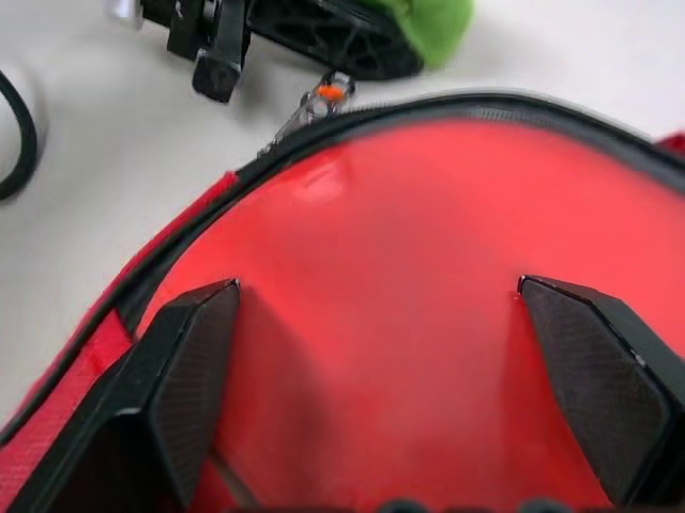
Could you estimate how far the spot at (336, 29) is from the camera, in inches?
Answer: About 6 in
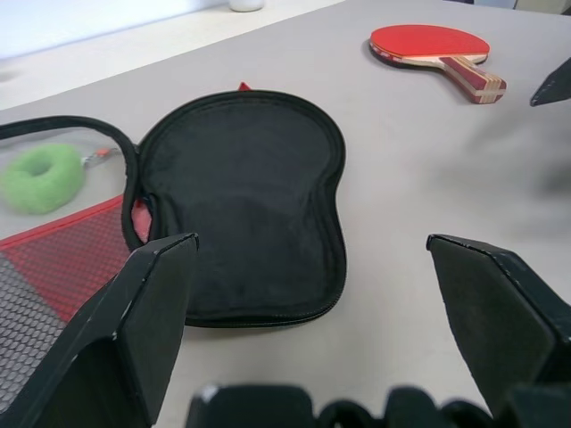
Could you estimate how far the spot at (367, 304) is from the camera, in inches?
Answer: About 7 in
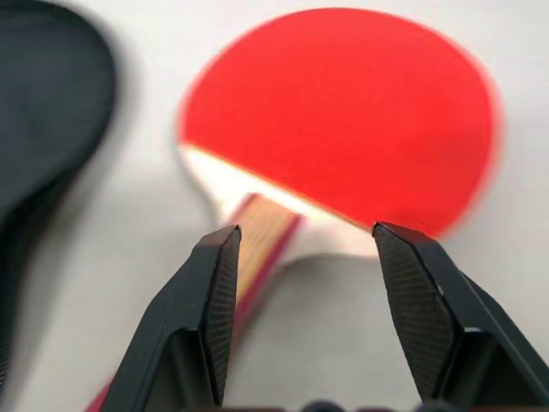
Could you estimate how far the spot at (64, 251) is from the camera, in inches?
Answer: About 6 in
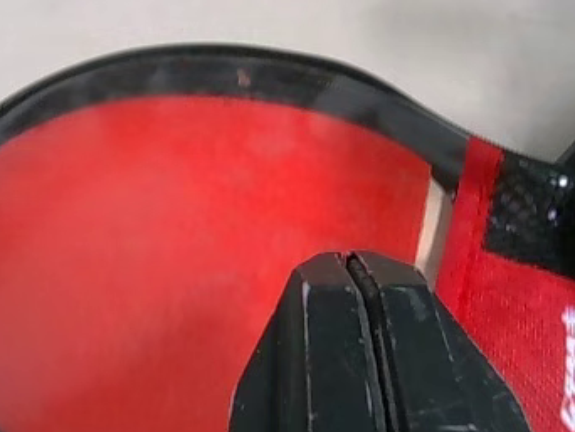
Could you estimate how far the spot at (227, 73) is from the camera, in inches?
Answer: About 9 in
